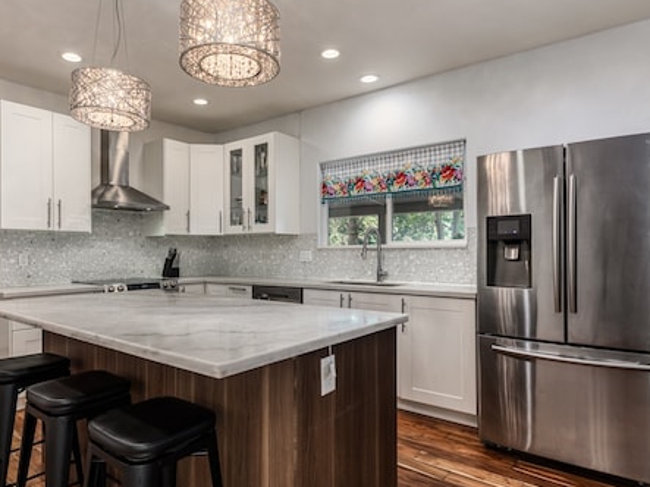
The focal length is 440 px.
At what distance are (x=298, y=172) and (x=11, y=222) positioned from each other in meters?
2.61

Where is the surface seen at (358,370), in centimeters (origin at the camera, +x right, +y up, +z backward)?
(12, -48, -169)

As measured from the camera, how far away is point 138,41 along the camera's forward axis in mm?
3020

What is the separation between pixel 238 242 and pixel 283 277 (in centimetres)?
84

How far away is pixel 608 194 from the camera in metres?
2.44

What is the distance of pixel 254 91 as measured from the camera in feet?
13.4

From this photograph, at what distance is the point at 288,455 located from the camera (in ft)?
4.52

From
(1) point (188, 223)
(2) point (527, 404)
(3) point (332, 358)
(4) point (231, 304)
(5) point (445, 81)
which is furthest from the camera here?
(1) point (188, 223)

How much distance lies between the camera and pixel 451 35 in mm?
3081

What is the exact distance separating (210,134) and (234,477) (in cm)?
471

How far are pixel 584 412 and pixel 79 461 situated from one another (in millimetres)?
2555

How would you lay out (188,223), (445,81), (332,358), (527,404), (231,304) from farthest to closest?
(188,223), (445,81), (527,404), (231,304), (332,358)

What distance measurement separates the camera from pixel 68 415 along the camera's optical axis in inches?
57.8

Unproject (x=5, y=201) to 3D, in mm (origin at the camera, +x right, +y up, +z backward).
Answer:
(-2507, 328, -3279)

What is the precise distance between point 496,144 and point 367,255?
56.1 inches

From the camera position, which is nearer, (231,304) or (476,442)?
(231,304)

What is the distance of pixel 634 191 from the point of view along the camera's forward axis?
2.38 meters

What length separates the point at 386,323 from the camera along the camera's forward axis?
1681 millimetres

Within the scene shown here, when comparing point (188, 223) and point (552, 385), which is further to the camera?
point (188, 223)

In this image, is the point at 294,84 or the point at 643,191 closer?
the point at 643,191

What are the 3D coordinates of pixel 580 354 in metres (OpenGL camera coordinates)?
(1.36, -0.59, -2.46)

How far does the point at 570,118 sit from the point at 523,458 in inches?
88.4

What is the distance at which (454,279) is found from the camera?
3643 mm
